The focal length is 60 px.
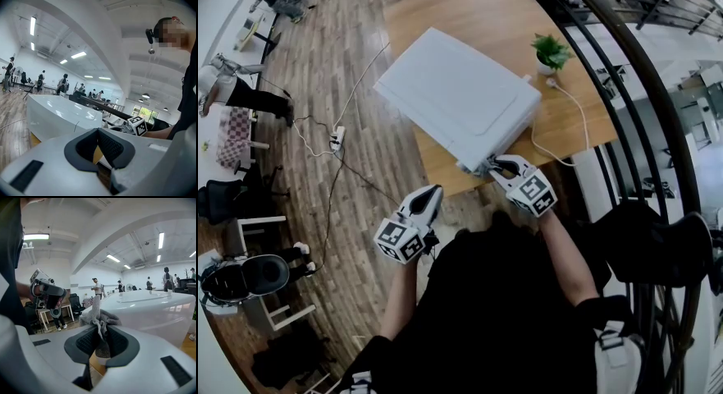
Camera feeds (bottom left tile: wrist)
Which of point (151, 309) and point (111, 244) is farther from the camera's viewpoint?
point (111, 244)

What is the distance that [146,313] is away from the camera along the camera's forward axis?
0.08 meters

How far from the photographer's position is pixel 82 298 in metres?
3.29

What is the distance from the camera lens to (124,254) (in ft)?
10.68

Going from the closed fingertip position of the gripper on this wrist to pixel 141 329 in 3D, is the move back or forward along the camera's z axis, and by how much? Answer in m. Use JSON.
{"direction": "back", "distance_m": 0.019}

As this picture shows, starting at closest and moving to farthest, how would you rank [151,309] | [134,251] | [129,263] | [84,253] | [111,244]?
1. [151,309]
2. [84,253]
3. [111,244]
4. [134,251]
5. [129,263]

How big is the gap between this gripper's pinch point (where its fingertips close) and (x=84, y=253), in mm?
2077

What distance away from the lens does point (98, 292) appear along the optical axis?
2.76m

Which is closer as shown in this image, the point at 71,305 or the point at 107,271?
the point at 71,305

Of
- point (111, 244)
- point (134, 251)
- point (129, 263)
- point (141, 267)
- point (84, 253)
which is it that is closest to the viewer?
point (84, 253)

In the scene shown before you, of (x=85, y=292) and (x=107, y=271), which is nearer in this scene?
(x=85, y=292)

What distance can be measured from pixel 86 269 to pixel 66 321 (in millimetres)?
2969

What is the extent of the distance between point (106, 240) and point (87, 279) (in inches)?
101.19

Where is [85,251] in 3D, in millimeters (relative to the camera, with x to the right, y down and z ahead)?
(-397, -1356, 1508)

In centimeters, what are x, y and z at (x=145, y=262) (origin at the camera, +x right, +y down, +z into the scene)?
(406.2, -296.3, 365.1)

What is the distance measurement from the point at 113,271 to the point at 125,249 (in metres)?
2.36

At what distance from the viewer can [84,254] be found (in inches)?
62.77

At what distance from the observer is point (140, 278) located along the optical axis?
444.1 cm

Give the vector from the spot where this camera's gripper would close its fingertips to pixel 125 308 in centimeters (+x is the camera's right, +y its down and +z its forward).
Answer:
(5.2, -2.5, 0.4)

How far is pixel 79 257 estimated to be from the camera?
1.84m

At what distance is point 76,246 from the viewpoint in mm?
1908

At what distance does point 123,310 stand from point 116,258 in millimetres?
3643

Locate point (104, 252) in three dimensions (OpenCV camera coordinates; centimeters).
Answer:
(34.1, -257.8, 289.8)

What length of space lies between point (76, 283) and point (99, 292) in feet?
4.21

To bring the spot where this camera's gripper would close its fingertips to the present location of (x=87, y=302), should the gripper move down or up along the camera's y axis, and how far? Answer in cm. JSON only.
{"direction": "down", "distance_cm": 30.4}

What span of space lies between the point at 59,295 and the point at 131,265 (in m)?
6.22

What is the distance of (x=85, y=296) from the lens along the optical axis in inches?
133.89
